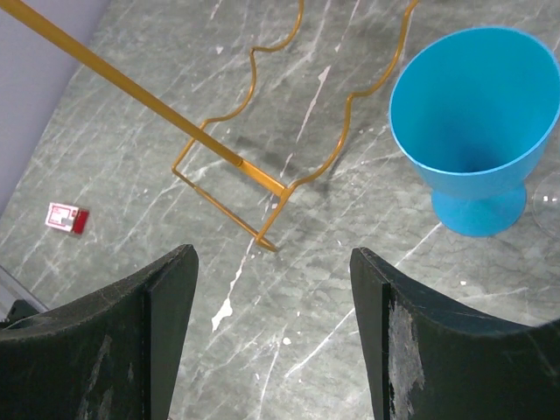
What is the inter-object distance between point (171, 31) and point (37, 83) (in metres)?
0.274

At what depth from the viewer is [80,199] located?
1.898ft

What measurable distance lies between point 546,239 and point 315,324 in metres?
0.209

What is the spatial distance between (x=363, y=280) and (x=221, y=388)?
0.320m

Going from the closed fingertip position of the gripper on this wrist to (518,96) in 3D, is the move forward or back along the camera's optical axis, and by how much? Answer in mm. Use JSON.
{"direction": "forward", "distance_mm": 70}

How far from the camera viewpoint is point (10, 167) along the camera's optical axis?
67.3 cm

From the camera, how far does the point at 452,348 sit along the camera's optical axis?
58 millimetres

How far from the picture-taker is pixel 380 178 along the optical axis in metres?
0.374

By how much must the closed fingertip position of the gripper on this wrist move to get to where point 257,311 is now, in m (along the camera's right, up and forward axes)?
(-0.020, -0.086, 0.244)

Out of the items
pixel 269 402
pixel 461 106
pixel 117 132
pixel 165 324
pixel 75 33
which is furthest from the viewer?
pixel 75 33

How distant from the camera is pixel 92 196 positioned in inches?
22.33

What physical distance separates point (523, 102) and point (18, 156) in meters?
0.762

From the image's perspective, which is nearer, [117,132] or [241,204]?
[241,204]

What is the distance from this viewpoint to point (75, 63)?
704mm

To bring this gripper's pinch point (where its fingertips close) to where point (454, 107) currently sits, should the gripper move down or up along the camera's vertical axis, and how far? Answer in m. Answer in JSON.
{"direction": "up", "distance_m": 0.085}

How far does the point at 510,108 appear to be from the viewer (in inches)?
9.12

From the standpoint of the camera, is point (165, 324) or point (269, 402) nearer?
point (165, 324)

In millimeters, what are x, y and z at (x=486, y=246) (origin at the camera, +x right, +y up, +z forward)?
(173, -31, 314)

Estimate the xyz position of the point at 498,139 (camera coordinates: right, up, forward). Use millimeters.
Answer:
(152, 49, 259)

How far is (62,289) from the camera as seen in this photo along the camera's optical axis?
0.541 m

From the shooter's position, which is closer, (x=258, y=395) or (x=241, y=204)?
(x=258, y=395)

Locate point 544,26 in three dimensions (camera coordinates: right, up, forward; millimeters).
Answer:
(245, 169, 341)

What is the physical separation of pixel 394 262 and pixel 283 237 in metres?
0.119

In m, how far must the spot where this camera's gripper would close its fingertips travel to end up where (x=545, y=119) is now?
0.167

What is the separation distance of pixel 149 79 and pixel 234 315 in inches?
15.42

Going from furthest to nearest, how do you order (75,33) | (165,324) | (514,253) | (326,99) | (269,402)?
(75,33)
(326,99)
(269,402)
(514,253)
(165,324)

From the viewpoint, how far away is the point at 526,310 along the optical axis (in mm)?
290
